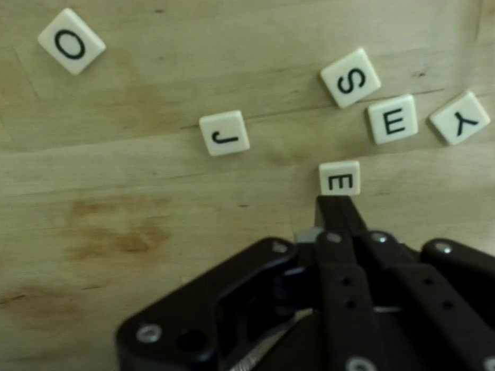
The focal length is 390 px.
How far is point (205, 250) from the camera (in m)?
0.217
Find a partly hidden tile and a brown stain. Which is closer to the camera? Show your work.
Partly hidden tile: pixel (393, 121), depth ≈ 16.7 cm
Brown stain: pixel (45, 308), depth ≈ 24.8 cm
Compare the depths: 16.7 < 24.8
Answer: partly hidden tile
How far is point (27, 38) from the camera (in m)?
0.153
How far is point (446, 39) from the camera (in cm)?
15.1
